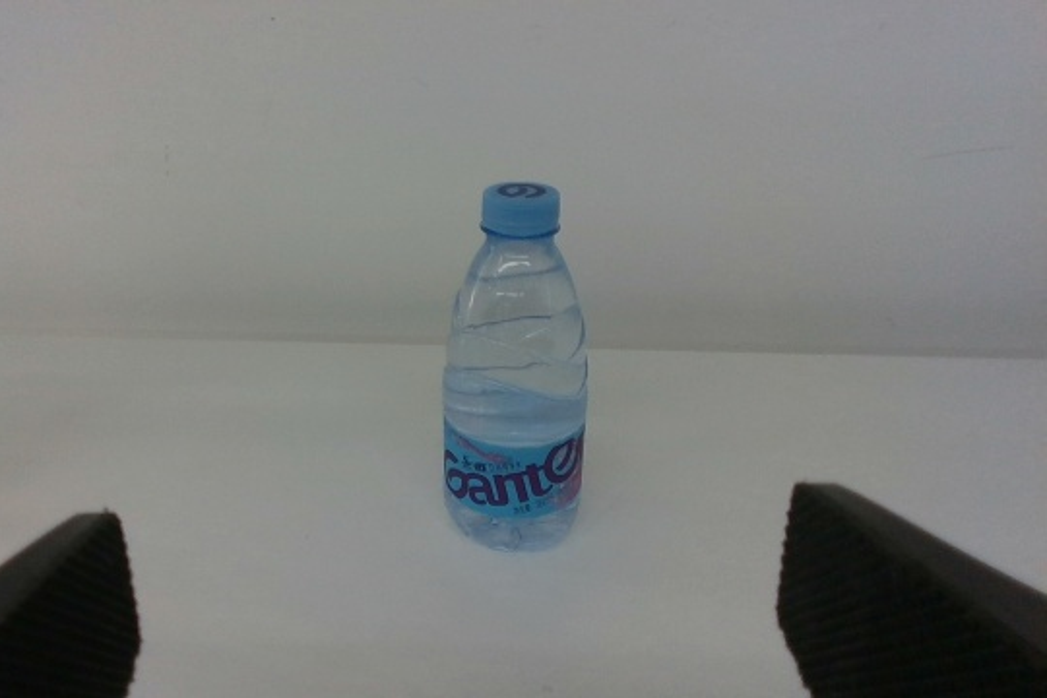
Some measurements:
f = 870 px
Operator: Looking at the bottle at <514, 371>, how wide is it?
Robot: 2.3 inches
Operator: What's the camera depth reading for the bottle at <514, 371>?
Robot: 13.7 inches
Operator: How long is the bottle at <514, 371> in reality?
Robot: 6.3 inches
